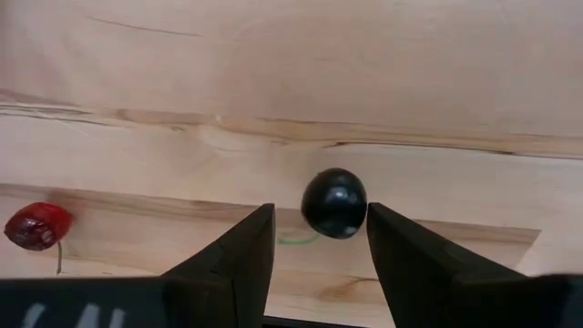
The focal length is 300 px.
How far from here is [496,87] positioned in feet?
0.319

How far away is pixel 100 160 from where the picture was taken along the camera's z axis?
0.130m

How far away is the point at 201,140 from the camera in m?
0.119

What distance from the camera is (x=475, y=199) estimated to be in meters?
0.125

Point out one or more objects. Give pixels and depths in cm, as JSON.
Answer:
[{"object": "small black ball", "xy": [334, 202], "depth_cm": 10.8}, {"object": "little red berry", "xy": [37, 226], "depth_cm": 13.6}]

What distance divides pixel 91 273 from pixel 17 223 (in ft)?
0.207

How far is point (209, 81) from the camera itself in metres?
0.105

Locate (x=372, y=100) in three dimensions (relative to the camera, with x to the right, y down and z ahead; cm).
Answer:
(2.6, -2.3, 10.4)

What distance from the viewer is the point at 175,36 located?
0.318 ft

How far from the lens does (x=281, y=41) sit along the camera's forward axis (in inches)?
3.74

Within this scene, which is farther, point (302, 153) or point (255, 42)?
point (302, 153)

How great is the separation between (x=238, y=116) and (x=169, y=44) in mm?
33

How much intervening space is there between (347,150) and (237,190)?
53 millimetres

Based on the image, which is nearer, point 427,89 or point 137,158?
point 427,89

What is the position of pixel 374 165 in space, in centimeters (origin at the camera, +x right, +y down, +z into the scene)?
(3.1, 0.0, 11.9)

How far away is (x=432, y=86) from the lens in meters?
0.099

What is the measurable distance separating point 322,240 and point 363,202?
42 mm
